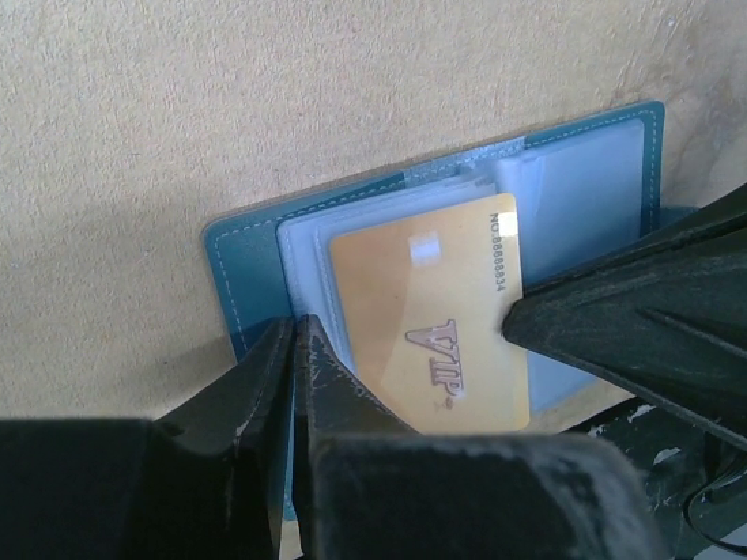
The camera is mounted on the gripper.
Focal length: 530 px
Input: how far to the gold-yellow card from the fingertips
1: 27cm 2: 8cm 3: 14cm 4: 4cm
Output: 4
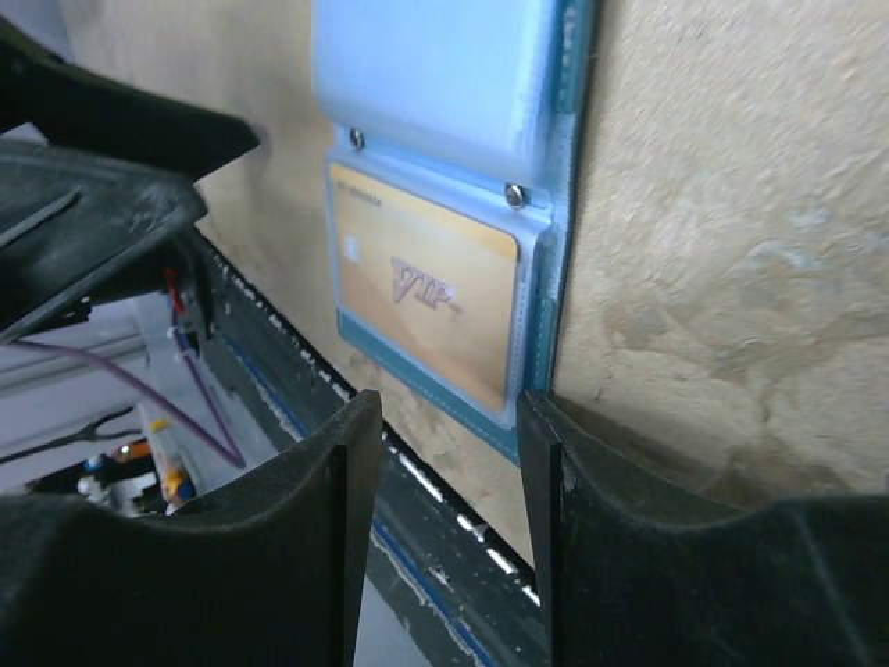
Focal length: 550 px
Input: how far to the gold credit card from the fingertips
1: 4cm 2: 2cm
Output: 1
